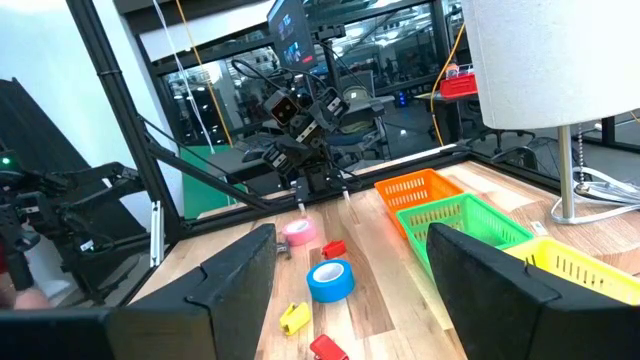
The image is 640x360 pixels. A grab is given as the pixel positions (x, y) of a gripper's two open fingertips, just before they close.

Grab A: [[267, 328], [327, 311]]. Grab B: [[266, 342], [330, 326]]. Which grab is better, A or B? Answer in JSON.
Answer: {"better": "A", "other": "slips"}

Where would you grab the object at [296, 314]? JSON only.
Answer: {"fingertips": [[283, 344], [310, 303]]}

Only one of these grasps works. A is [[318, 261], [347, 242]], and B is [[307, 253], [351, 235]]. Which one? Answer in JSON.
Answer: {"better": "A", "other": "misses"}

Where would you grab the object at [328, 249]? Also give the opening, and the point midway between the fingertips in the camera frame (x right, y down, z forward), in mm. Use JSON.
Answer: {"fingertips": [[311, 261], [358, 243]], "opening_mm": 81, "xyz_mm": [13, 115, 518]}

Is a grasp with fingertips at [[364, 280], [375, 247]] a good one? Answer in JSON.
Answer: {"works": false, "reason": "misses"}

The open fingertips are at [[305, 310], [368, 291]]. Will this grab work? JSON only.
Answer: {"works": false, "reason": "slips"}

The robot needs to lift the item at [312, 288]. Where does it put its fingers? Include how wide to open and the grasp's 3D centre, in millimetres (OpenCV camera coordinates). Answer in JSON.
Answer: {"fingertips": [[302, 294], [360, 274]], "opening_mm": 81, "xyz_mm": [6, 140, 433]}

